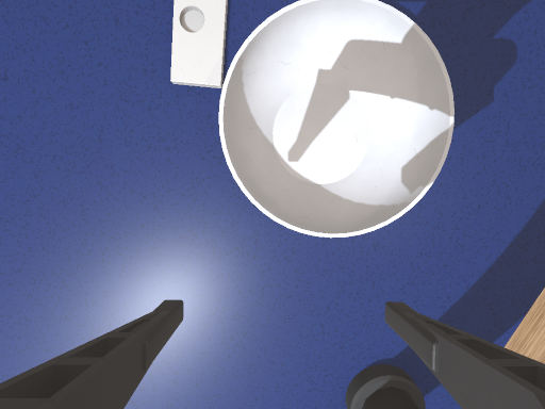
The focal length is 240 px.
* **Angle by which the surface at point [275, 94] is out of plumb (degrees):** 53
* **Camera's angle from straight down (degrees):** 6
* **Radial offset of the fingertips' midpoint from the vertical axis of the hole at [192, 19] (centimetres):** 25
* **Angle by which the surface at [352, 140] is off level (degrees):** 0
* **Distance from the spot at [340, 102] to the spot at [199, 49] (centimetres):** 16
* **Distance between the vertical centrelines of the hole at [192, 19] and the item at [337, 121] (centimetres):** 18
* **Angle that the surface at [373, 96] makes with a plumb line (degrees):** 54
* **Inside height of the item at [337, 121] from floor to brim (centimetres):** 6
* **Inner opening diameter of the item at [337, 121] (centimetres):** 19
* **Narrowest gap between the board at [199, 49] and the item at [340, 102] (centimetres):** 4
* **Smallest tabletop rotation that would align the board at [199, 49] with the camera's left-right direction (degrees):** 85
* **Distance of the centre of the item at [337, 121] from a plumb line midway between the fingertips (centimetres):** 13
